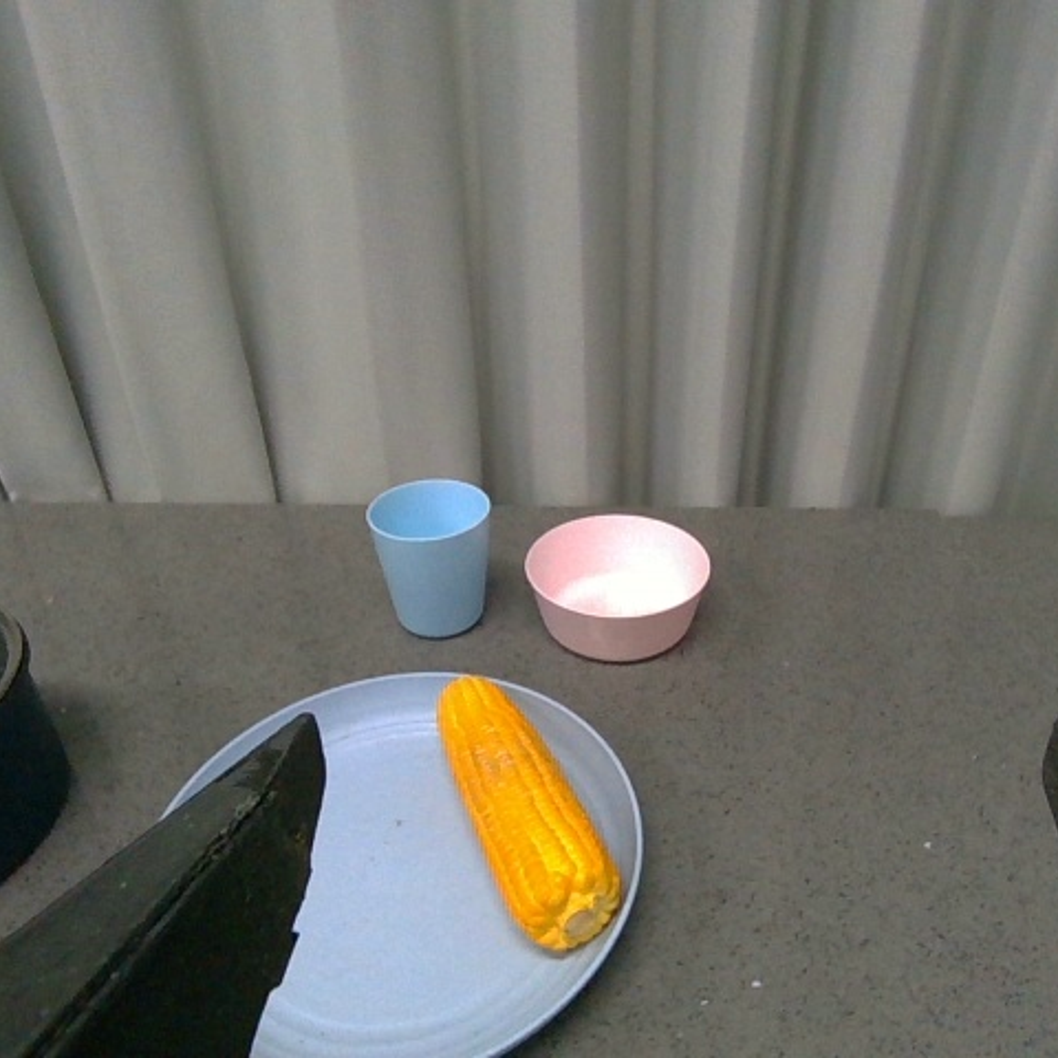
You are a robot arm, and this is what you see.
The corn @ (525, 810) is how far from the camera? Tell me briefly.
From where the picture was taken, the corn @ (525, 810) is about 0.385 m away.
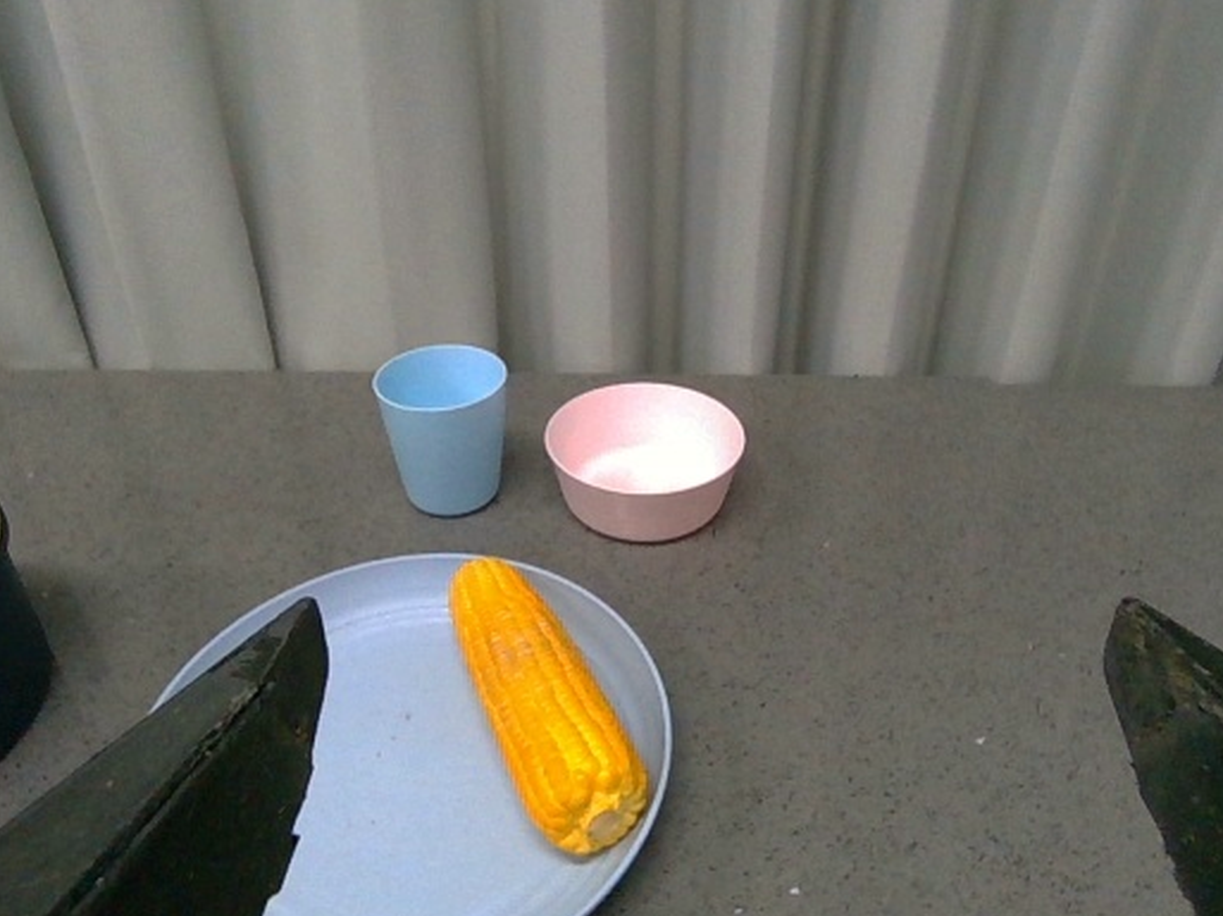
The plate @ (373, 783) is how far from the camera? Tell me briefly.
From where the picture was taken, the plate @ (373, 783) is about 0.406 m away.
